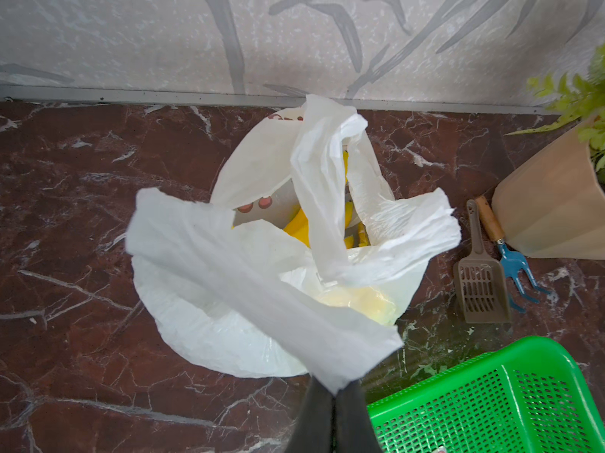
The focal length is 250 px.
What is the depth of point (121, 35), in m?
0.341
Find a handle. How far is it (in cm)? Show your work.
Position in the image: (495, 233)
Endpoints: (477, 198), (499, 239)
Apparent size = √((499 - 477)² + (239 - 198)²) = 47 px
Actual size ≈ 8.0 cm
Distance = focal length · actual size / apparent size = 250 · 8.0 / 47 = 42.6 cm
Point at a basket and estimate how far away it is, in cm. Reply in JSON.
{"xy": [511, 401], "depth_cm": 40.5}
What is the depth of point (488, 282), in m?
0.448
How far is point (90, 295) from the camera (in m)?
0.329
